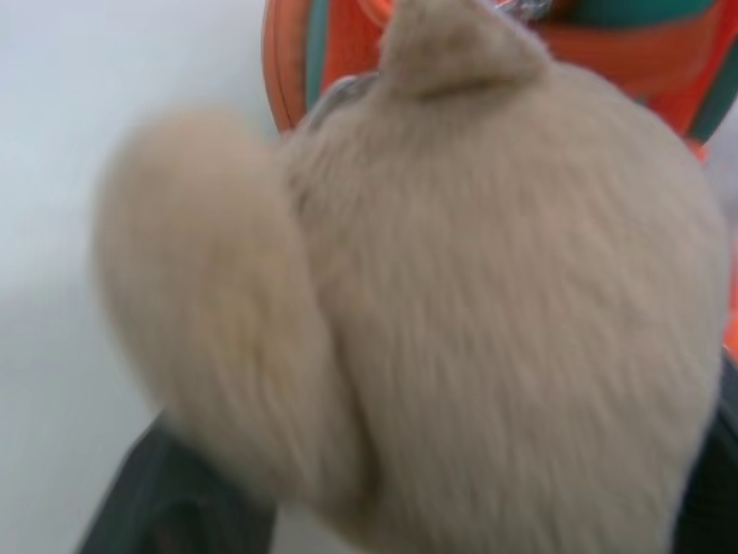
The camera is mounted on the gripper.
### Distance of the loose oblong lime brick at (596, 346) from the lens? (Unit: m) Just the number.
not in this picture

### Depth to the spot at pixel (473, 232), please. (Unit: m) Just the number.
0.059

